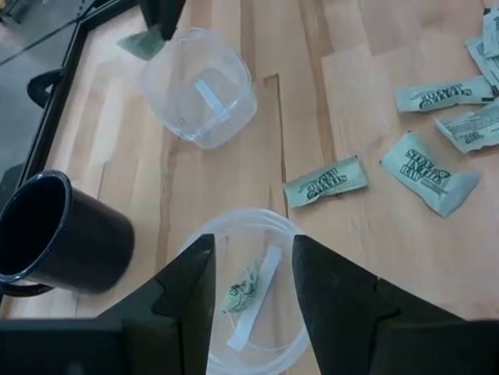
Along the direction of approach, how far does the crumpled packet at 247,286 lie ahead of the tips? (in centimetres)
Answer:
11.4
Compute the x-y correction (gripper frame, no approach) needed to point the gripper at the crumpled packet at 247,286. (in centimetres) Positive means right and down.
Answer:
(0.7, 9.7)
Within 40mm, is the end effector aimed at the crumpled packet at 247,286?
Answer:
no
